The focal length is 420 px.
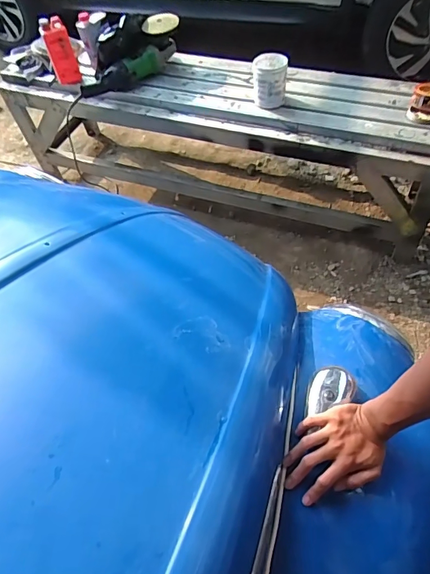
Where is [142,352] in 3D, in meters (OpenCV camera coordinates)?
(-0.099, 0.090, 0.565)

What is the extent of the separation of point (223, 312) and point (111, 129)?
1.784 metres

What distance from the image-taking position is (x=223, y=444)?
499 millimetres

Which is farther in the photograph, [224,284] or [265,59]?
[265,59]

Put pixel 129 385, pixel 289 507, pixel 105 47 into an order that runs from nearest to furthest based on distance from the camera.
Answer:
pixel 129 385 < pixel 289 507 < pixel 105 47

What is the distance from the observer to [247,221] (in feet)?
5.879

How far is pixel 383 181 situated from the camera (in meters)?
1.357

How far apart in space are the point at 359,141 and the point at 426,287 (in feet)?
2.020

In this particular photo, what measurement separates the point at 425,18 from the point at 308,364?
166.4cm

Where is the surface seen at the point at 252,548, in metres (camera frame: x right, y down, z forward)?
(0.045, 0.314, 0.487)

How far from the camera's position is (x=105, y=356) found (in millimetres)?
547

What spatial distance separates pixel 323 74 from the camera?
1.431 meters

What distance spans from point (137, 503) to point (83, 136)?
212.5 centimetres

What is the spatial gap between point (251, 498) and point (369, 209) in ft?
4.872

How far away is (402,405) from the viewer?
0.493 meters

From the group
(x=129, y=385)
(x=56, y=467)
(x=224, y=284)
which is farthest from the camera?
(x=224, y=284)

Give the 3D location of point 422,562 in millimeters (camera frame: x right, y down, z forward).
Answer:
(326, 431, 627)

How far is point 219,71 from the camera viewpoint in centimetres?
153.3

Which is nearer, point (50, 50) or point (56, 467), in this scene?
point (56, 467)

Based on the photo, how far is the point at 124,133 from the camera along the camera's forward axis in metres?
2.129

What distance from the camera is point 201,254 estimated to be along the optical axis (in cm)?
85.1

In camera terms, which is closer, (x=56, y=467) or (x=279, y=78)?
(x=56, y=467)

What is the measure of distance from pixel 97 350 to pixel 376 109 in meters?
1.211
